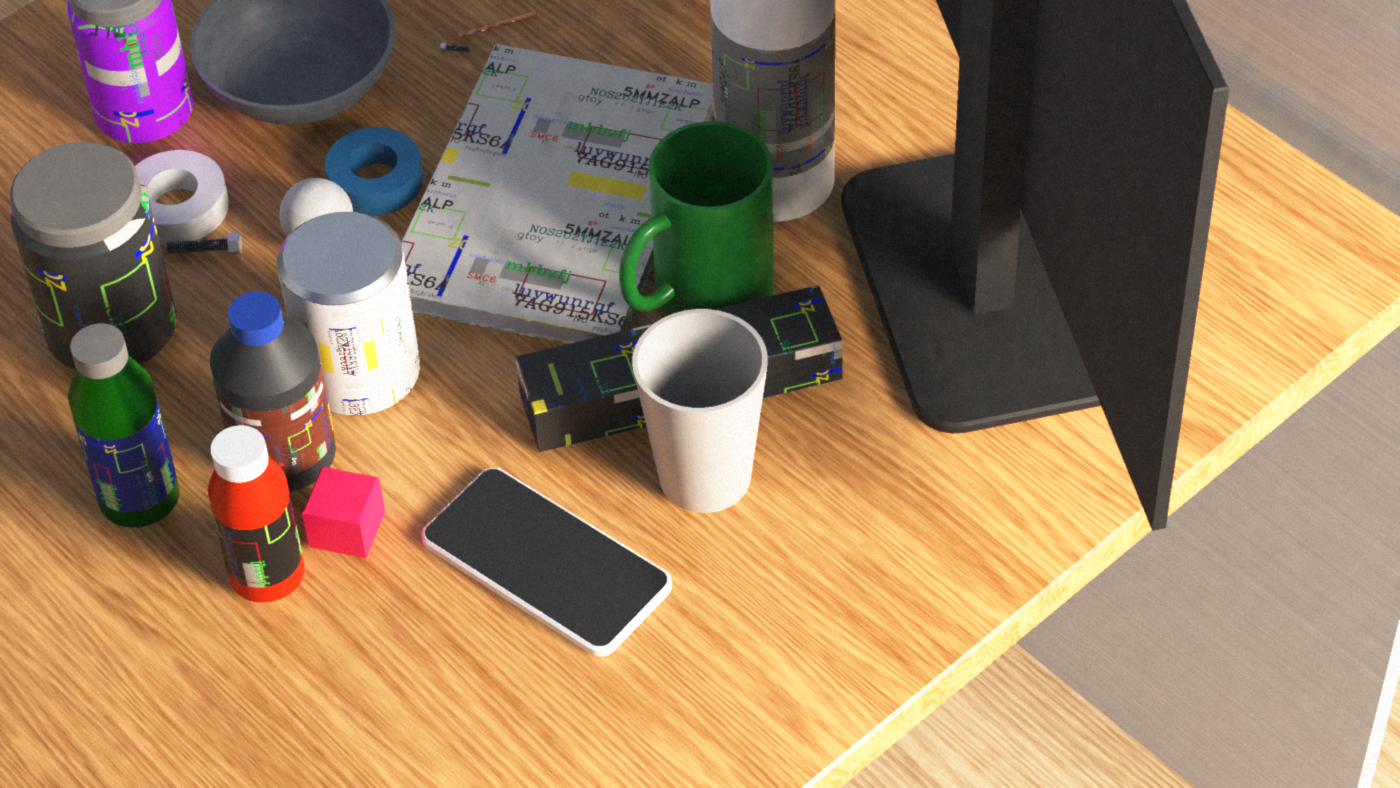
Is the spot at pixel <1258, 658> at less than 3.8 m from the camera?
yes
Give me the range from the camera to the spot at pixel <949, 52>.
2.05 m
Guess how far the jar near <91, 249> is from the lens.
1.81 m
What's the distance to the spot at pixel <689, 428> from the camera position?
1.74 m
